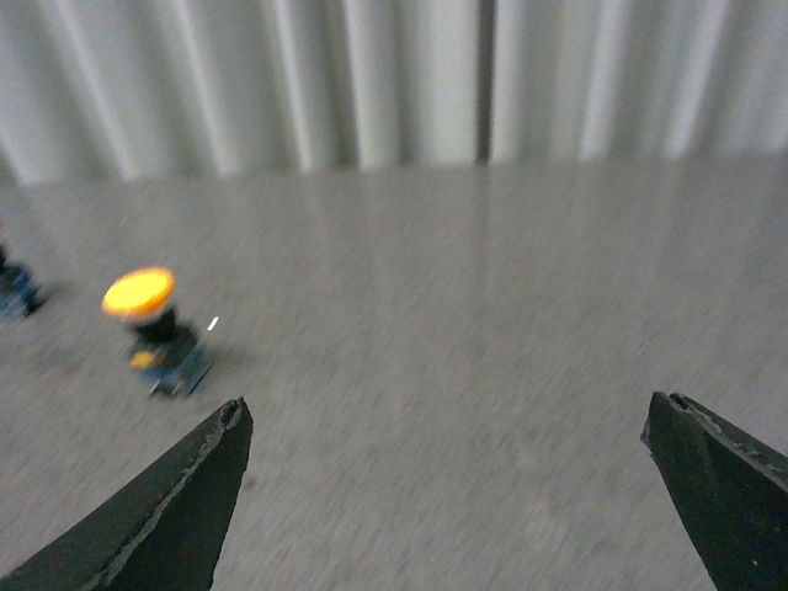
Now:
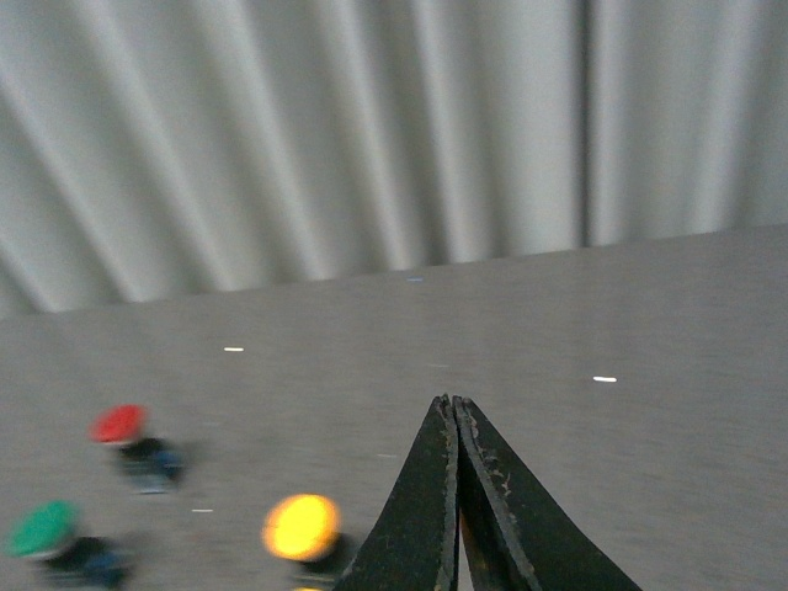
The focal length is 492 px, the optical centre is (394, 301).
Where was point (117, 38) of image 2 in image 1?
out of view
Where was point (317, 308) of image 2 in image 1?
[216, 194]
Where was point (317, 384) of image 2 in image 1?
[199, 246]
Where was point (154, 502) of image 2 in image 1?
[3, 324]
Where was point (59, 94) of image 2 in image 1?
out of view
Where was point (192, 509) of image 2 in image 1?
[43, 329]
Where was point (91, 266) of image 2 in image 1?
out of view
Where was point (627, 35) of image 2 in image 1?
out of view
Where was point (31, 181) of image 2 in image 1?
out of view
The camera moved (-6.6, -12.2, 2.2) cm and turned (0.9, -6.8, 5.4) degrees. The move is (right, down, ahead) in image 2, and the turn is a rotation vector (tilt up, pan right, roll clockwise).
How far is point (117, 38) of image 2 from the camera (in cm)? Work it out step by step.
In image 1: out of view, so can't triangulate
Estimated depth ≈ 53.8 cm
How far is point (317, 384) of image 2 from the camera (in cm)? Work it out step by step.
In image 1: (199, 246)
Lens distortion: small
Without the rotation = (199, 246) rotated by (-0.9, 6.8, -5.4) degrees = (260, 271)
Shift in y = 271 - 384 = -113 px
Pixels from centre = 271 - 301 = -30 px
Depth = (focal length × move down - pixels from centre × move ahead) / shift = (492 × (-12.2) - (-30) × 2.2) / (-113) = (-6002.4 - (-66)) / (-113) = -5936.4 / (-113) = 52.5 cm
